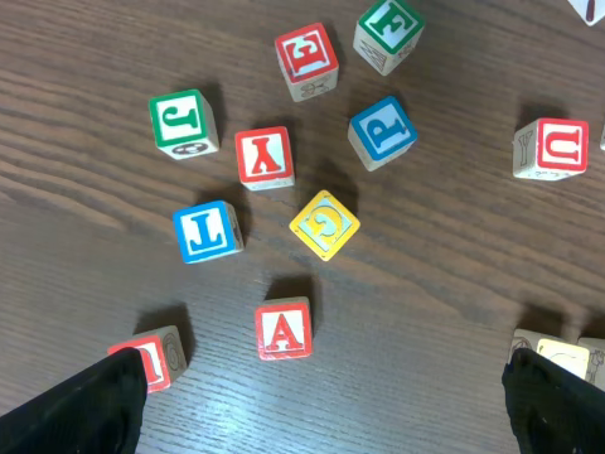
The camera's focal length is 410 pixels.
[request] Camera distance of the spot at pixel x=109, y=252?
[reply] 27 cm.
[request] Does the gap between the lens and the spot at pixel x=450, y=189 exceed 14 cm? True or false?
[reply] True.
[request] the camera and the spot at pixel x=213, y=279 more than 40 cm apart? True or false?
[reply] False.
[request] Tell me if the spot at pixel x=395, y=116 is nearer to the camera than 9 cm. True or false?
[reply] False.
